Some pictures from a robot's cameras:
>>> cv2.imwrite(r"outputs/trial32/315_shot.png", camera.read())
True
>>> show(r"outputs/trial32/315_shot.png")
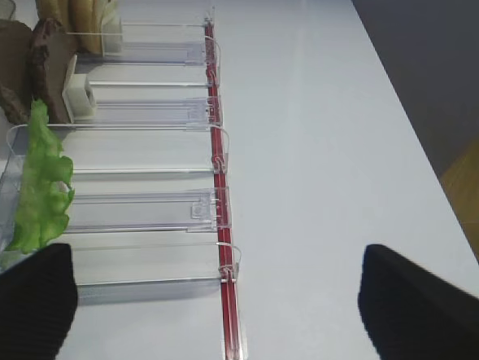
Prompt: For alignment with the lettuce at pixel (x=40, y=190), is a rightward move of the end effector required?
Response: No.

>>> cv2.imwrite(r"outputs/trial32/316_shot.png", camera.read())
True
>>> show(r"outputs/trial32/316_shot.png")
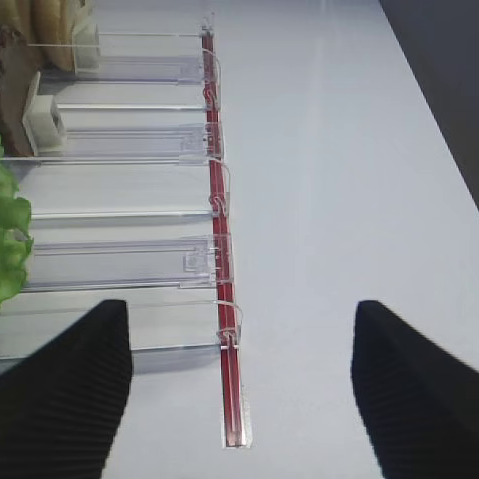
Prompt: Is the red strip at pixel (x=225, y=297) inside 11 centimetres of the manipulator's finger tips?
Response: No.

